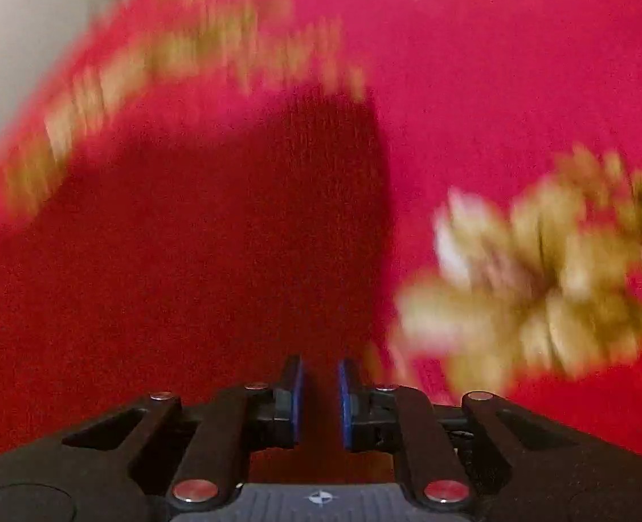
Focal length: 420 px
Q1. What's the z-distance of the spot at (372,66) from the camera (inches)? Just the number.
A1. 13.7

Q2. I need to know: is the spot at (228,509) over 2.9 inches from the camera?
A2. No.

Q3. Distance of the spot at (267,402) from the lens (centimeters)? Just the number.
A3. 9.8

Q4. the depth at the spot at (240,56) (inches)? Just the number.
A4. 17.5

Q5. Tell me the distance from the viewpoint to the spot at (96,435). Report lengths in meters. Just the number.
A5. 0.073

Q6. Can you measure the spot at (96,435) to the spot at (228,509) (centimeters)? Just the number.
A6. 3.8

